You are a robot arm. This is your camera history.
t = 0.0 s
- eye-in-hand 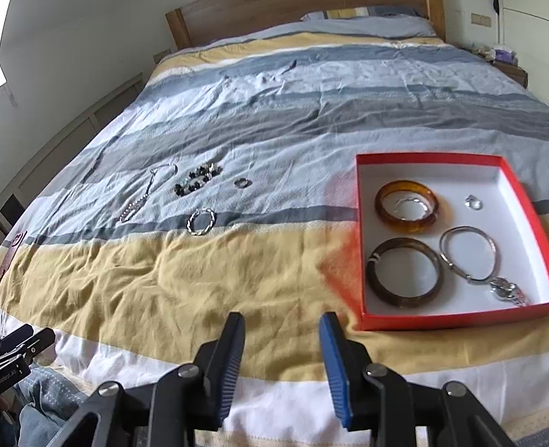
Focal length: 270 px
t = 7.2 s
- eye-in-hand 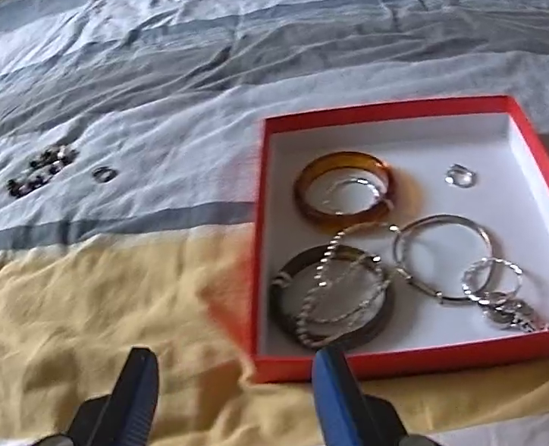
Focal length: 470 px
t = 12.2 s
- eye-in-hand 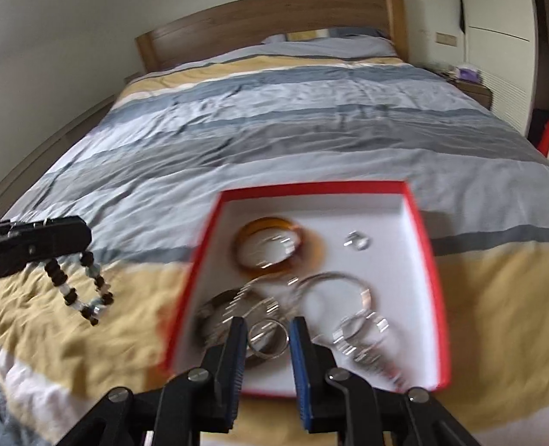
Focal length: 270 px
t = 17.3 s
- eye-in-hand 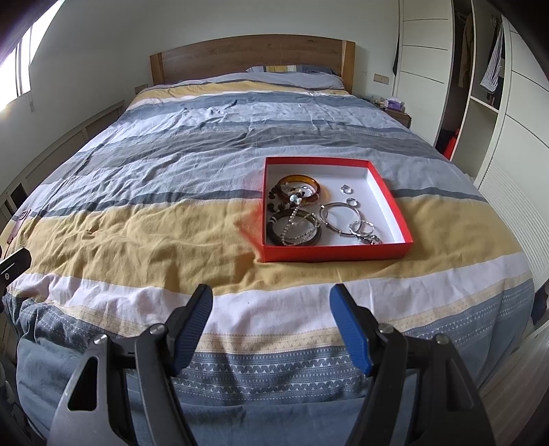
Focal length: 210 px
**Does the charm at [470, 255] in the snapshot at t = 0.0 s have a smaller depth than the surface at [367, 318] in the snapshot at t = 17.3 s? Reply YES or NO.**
NO

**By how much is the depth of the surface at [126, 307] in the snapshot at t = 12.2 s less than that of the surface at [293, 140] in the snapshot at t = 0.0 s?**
20.5cm

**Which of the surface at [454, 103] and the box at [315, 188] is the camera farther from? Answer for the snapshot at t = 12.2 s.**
The surface at [454, 103]

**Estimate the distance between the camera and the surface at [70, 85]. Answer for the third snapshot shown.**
About 134.4cm

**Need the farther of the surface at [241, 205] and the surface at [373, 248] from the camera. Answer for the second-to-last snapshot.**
The surface at [241, 205]

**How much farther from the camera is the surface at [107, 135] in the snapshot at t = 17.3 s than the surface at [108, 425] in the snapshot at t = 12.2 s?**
70.3cm

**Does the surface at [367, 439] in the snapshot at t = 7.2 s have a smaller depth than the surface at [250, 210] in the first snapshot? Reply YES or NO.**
YES

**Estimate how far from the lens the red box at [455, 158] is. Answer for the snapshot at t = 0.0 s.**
About 28.1cm

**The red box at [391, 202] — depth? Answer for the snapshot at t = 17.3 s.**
About 29.7cm

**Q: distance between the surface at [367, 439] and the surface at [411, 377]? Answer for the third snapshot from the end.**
About 17.1cm

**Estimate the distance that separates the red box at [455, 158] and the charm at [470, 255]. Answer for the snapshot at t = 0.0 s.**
About 13.0cm

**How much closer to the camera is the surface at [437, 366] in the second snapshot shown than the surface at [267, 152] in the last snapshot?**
24.3cm

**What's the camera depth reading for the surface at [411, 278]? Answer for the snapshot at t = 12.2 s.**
About 21.7cm

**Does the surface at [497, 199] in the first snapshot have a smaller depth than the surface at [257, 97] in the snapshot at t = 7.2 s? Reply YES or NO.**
YES

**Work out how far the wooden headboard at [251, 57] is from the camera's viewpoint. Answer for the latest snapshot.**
About 134.4cm

